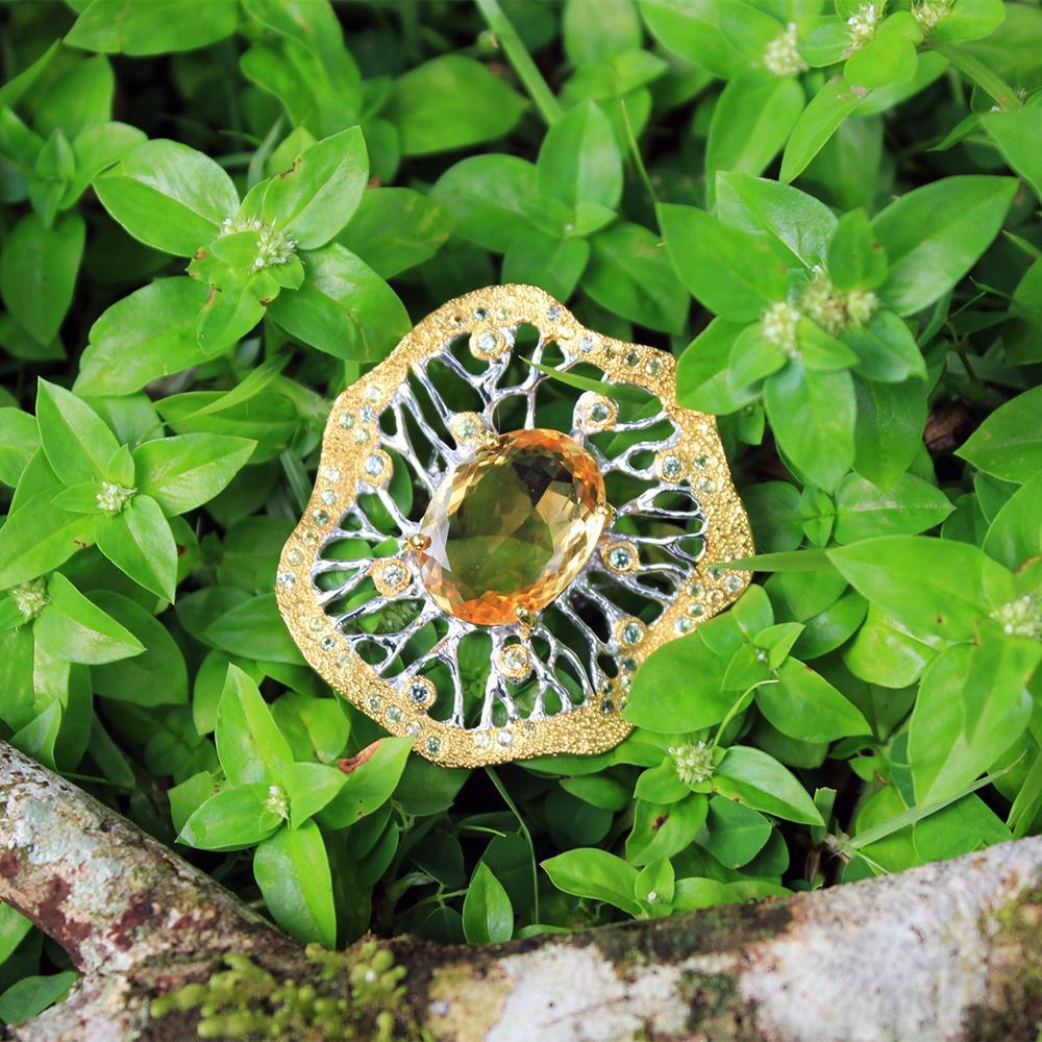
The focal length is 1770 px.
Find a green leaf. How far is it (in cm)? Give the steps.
Location: (922, 581)
Endpoints: (828, 554), (989, 598)
Size in the image = √((989 − 828)² + (598 − 554)²) = 167 px
True size ≈ 1.7 cm
Distance = focal length × true size / size in the image = 1770 × 1.7 / 167 = 18.0 cm
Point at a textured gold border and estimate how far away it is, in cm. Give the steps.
Location: (363, 444)
Endpoints: (363, 711), (654, 348)
Size in the image = √((654 − 363)² + (711 − 348)²) = 465 px
True size ≈ 5.3 cm
Distance = focal length × true size / size in the image = 1770 × 5.3 / 465 = 20.2 cm
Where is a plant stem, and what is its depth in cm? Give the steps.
Location: (524, 834)
Endpoints: (493, 767), (539, 920)
Size in the image = √((539 − 493)² + (920 − 767)²) = 160 px
True size ≈ 1.8 cm
Distance = focal length × true size / size in the image = 1770 × 1.8 / 160 = 19.9 cm
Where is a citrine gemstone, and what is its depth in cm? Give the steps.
Location: (511, 526)
Endpoints: (442, 608), (581, 447)
Size in the image = √((581 − 442)² + (608 − 447)²) = 213 px
True size ≈ 2.4 cm
Distance = focal length × true size / size in the image = 1770 × 2.4 / 213 = 19.9 cm
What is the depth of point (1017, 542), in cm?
18.5
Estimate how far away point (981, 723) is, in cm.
17.1
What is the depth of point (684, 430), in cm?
20.0
